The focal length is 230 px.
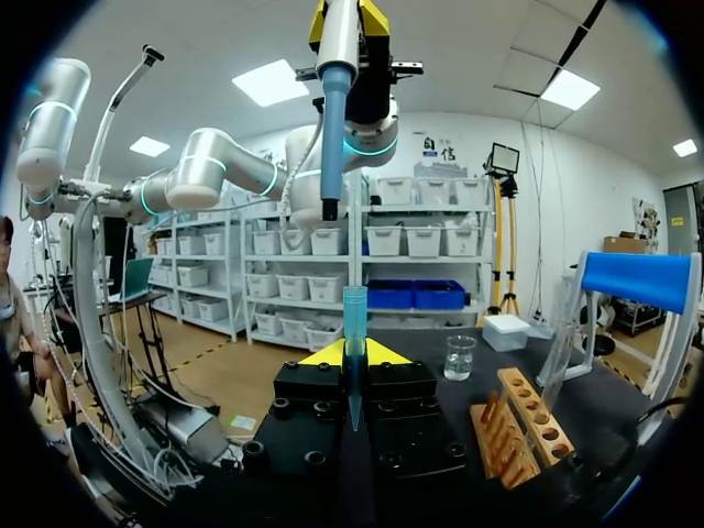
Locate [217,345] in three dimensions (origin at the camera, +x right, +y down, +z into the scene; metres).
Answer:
(-1.505, 0.961, 2.041)

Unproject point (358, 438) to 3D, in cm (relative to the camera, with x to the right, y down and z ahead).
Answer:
(0.2, 26.4, 26.2)

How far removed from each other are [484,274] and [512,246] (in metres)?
0.47

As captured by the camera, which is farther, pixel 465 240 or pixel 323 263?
pixel 323 263

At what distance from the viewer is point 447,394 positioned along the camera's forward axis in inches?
14.08

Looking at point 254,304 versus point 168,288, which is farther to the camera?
point 168,288

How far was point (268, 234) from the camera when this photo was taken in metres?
2.17

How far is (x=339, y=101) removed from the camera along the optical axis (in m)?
0.10

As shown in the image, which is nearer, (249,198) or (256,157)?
(256,157)

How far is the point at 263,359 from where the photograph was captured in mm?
1903

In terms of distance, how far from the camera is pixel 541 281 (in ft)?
6.59

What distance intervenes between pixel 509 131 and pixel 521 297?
6.444 ft

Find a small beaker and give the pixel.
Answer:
(459, 358)

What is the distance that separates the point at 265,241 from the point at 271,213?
28.1cm

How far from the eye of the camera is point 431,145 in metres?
2.27

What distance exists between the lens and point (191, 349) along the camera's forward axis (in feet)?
6.07

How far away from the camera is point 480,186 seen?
1.68 m

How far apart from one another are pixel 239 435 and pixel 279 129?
10.725ft
